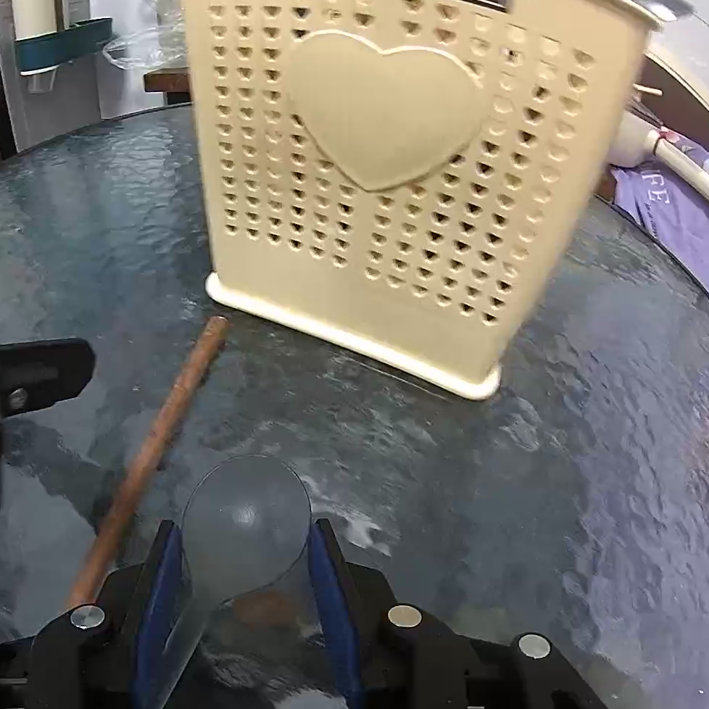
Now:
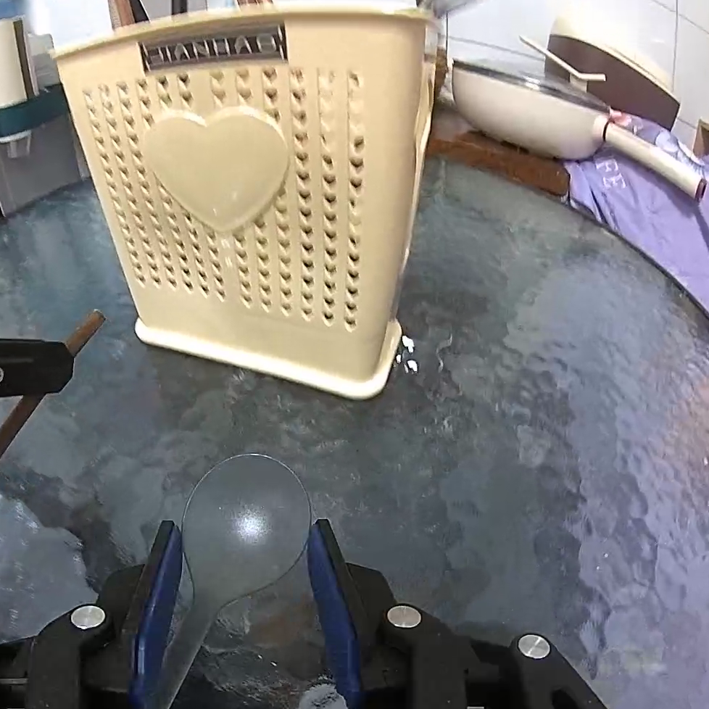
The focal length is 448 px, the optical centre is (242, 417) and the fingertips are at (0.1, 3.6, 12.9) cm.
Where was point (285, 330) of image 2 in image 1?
[407, 314]
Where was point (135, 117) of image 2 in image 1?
[282, 29]
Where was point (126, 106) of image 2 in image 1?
[271, 14]
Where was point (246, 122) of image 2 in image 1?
[440, 65]
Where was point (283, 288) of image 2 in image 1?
[421, 266]
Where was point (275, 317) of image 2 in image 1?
[401, 297]
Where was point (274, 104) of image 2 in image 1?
[479, 55]
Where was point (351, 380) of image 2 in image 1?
[466, 380]
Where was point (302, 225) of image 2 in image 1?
[470, 200]
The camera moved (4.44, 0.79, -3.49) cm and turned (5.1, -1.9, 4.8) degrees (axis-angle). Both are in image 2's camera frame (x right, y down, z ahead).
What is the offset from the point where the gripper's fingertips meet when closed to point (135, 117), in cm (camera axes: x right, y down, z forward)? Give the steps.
Same point in image 1: (282, 29)
Lens distortion: too large to triangulate
Depth by eye ≈ 13.4 cm
Right of the camera ≈ -3.9 cm
Down from the camera ≈ -11.0 cm
Offset = (right, down, depth) - fingertips = (-3.9, -11.0, 13.4) - (0.1, 3.6, 12.9) = (-4.0, -14.6, 0.5) cm
Between the fingers? no
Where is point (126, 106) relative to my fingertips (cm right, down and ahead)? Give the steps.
Same point in image 1: (271, 14)
Lens distortion: too large to triangulate
Depth by eye ≈ 13.2 cm
Right of the camera ≈ -4.3 cm
Down from the camera ≈ -11.5 cm
Offset = (right, down, depth) - fingertips = (-4.3, -11.5, 13.2) - (0.1, 3.6, 12.9) = (-4.4, -15.1, 0.3) cm
Between the fingers? no
